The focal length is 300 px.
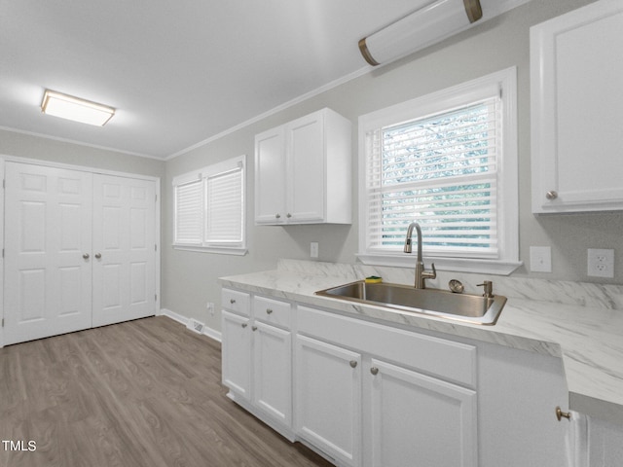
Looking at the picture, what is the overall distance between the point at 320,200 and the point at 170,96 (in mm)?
1780

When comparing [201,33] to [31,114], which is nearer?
[201,33]

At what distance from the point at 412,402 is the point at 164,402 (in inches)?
74.8

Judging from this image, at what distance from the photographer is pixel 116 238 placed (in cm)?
420

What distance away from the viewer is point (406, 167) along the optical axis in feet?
6.48

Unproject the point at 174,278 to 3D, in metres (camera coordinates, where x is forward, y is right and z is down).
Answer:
(4.41, -2.04, 0.67)

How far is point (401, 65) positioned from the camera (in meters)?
2.00

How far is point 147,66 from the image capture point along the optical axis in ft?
7.23

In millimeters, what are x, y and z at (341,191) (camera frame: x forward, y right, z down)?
(2166, 217, -310)

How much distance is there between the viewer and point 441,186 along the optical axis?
5.96 feet

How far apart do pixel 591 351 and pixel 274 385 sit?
157 centimetres

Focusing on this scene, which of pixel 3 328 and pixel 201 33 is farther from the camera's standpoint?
pixel 3 328

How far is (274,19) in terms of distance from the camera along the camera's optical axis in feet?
5.73

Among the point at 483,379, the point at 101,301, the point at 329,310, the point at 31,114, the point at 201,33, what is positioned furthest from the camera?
the point at 101,301

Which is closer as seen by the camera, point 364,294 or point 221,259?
point 364,294

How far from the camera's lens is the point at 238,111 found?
9.85 ft

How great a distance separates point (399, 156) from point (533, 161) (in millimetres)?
860

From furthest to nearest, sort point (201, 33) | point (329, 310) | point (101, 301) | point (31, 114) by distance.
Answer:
point (101, 301) → point (31, 114) → point (201, 33) → point (329, 310)

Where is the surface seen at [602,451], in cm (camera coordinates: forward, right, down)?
(60, 59, 44)

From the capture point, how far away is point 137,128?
345 centimetres

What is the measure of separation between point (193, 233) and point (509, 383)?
3857mm

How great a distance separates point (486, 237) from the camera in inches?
66.0

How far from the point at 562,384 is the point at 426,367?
431 mm
